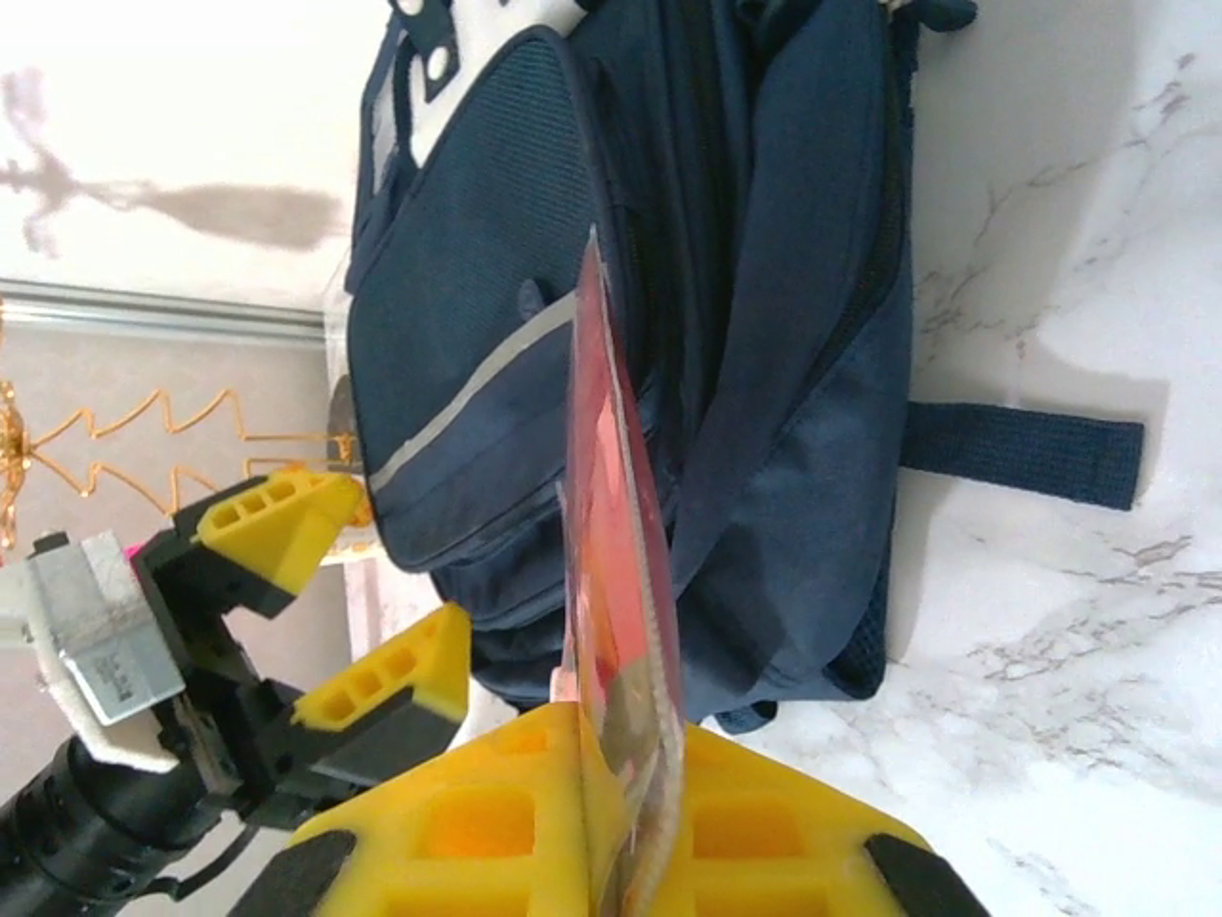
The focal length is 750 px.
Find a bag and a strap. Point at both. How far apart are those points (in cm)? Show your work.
Bag: at (728, 138), depth ≈ 22.5 cm
Strap: at (1083, 459), depth ≈ 21.0 cm
Offset across the image ≈ 13.7 cm
Depth offset = 22.5 - 21.0 = 1.5 cm
Straight-line distance = √(offset across the image² + depth offset²) = √(13.7² + 1.5²) = 13.8 cm
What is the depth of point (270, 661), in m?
0.850
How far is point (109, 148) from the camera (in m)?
0.618
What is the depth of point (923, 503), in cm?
25.4
